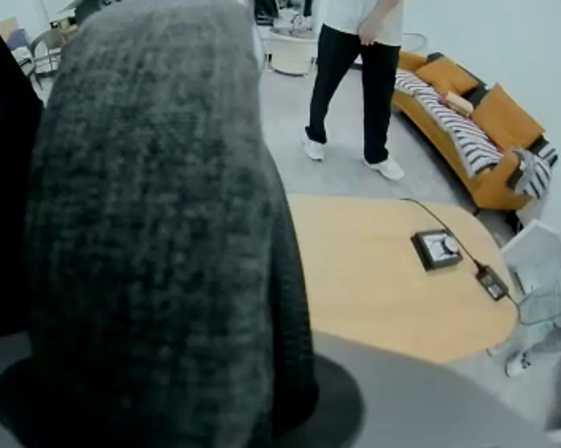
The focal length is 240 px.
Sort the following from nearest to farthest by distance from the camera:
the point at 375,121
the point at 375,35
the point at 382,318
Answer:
the point at 382,318, the point at 375,35, the point at 375,121

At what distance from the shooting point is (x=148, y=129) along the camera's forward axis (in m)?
0.050

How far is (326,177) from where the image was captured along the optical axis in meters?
1.515

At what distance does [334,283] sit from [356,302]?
0.069 meters

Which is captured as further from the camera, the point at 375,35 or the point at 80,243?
the point at 375,35

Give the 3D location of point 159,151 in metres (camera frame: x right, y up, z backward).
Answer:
(-0.028, 0.018, -0.051)

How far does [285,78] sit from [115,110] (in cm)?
267.1

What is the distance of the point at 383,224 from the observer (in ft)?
2.455

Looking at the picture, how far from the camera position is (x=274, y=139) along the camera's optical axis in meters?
1.652

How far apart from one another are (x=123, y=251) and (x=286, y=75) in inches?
109.44

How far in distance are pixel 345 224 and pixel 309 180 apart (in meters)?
0.806

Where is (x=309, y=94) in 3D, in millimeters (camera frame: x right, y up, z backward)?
(323, 1177, -2130)

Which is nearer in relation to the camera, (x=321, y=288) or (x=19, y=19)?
(x=321, y=288)

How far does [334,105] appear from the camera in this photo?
2076 mm

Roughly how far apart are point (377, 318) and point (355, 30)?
48.76 inches

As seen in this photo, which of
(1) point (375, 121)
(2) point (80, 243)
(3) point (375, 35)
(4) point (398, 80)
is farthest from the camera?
(4) point (398, 80)

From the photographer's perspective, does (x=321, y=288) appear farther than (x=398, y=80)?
No

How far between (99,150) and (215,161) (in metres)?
0.030

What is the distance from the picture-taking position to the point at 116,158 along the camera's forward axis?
0.155ft

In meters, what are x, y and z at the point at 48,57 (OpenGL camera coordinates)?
(-2.306, 1.803, -1.365)

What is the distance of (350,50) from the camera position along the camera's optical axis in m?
1.129

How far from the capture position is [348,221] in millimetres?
721

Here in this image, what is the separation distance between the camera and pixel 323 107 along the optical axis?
1420mm
